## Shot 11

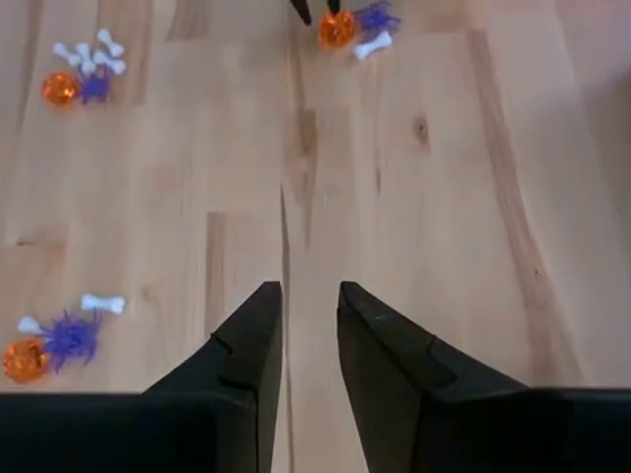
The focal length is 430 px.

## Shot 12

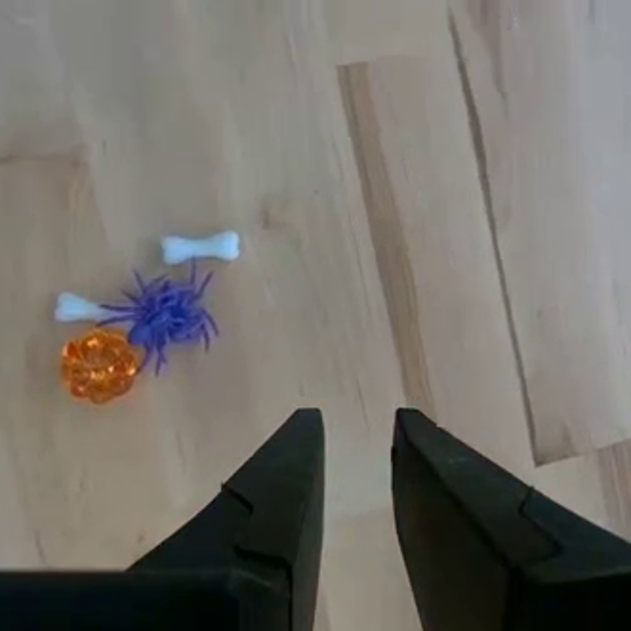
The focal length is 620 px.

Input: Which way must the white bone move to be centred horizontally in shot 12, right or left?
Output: Right.
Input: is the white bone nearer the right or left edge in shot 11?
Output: Left.
